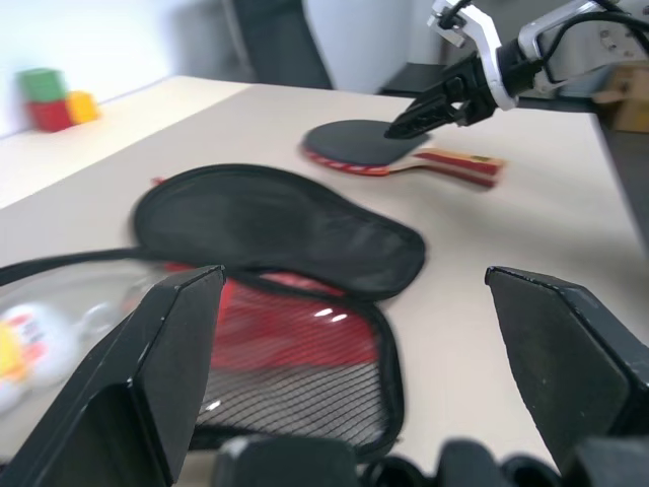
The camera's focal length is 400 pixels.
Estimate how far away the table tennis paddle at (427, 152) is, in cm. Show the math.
Real size ~ 24.5 cm
Endpoints: (302, 141), (502, 160)
Size in pixels = sqrt((502 - 302)**2 + (160 - 141)**2) = 201 px
Distance = focal length * real size / size in pixels = 400 * 24.5 / 201 = 48.8 cm
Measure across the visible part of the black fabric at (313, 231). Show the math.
Real size ~ 27.2 cm
Endpoints: (142, 199), (424, 253)
Size in pixels = sqrt((424 - 142)**2 + (253 - 199)**2) = 287 px
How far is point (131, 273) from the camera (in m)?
0.30
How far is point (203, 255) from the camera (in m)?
0.31
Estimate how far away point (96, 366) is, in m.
0.06
